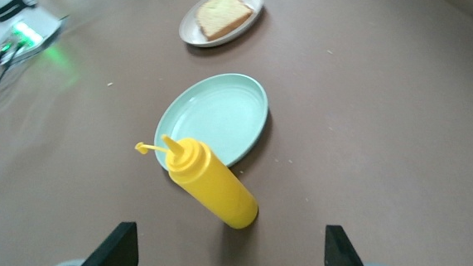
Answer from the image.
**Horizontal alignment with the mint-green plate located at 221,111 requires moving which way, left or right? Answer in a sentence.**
To center on the mint-green plate located at 221,111, the arm must translate left.

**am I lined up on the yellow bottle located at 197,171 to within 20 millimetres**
Nope

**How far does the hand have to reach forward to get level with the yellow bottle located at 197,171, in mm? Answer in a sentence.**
The approach-axis offset between the TCP and the yellow bottle located at 197,171 is 139 millimetres.

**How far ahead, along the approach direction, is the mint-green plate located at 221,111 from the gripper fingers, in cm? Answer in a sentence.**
The mint-green plate located at 221,111 lies ahead of the gripper tips, along the gripper axis, by 38.2 centimetres.

